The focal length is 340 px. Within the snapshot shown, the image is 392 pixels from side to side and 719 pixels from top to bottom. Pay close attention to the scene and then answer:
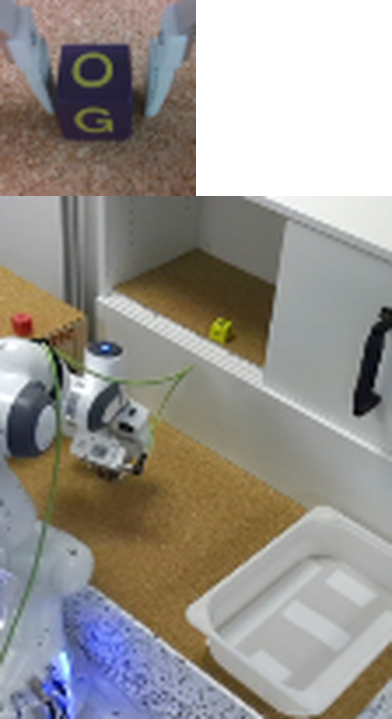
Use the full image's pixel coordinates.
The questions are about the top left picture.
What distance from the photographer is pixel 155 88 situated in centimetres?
17.7

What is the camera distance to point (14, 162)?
172 mm

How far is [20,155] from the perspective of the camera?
0.572ft

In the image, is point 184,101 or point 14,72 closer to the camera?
point 184,101

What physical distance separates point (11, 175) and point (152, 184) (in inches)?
2.71

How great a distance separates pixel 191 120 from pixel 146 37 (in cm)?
6.9

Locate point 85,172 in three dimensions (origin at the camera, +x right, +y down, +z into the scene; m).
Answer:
(-0.006, 0.036, 0.166)

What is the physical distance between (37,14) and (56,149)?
0.110 metres

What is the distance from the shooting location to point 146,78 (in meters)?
0.199

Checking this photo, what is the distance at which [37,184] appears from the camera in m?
0.164

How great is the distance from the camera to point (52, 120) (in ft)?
0.611

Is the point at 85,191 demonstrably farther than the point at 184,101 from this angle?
No

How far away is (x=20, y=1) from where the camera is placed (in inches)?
9.89

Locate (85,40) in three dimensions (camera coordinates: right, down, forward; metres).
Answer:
(-0.008, -0.038, 0.222)

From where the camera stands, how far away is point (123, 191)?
15.9cm

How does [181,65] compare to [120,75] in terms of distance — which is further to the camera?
[181,65]

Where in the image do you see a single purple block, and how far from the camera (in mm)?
(94,94), 161 mm

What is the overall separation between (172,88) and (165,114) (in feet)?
0.061
